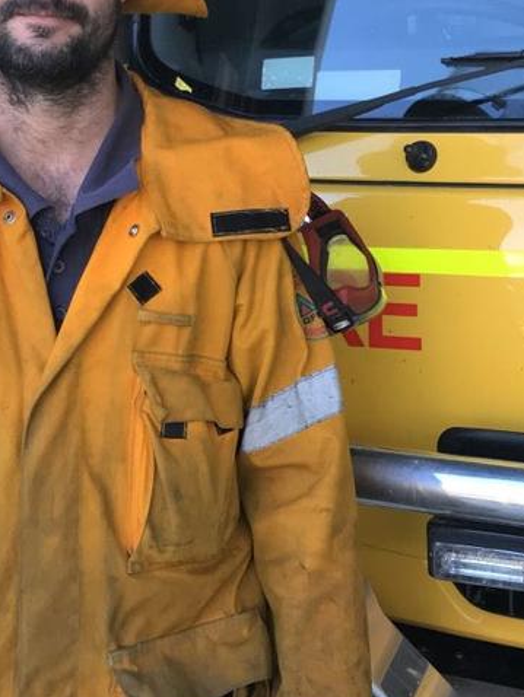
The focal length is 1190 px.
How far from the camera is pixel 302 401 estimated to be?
1.67 metres

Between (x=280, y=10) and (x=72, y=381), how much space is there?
1126 millimetres

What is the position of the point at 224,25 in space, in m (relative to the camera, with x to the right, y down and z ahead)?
(-0.08, -0.66, 2.41)

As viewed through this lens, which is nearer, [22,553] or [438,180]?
[22,553]

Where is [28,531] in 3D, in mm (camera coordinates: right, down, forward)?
(-282, 221, 1510)

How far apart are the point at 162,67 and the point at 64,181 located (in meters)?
0.88

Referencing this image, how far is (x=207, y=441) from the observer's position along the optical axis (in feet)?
5.24

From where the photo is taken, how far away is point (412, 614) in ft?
6.98

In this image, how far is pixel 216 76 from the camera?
240 cm

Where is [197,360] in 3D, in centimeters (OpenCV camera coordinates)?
(-8, 2, 160)

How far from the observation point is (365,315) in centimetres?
183

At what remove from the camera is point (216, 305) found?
161 cm

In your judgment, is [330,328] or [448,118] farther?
[448,118]

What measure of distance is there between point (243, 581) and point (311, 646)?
0.14m

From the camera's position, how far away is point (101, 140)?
1670 millimetres

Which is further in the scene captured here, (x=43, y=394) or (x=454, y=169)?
(x=454, y=169)

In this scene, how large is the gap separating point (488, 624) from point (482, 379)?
44 centimetres

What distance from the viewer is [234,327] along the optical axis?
1.64 metres

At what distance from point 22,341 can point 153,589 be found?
37 centimetres

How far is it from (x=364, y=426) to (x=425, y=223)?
373mm

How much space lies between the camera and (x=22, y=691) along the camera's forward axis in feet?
5.05
